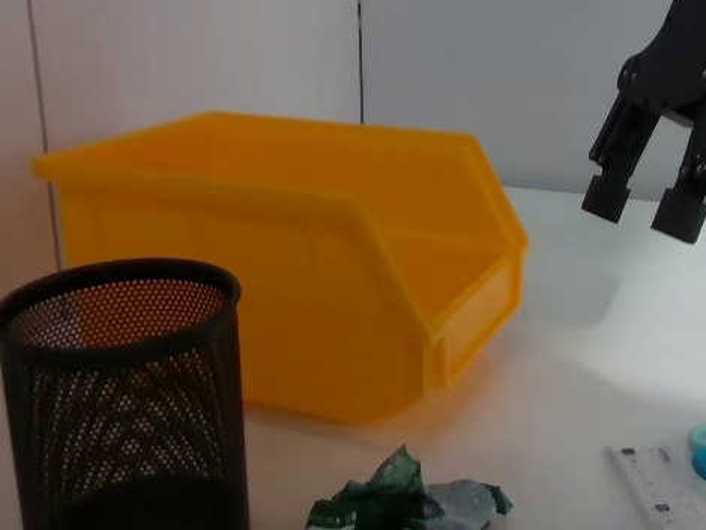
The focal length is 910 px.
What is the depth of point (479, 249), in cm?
51.4
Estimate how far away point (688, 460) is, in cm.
41.2
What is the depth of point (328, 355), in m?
0.43
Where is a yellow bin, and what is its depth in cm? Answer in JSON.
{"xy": [371, 243], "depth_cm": 39.6}
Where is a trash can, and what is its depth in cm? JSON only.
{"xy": [122, 350], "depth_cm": 29.3}
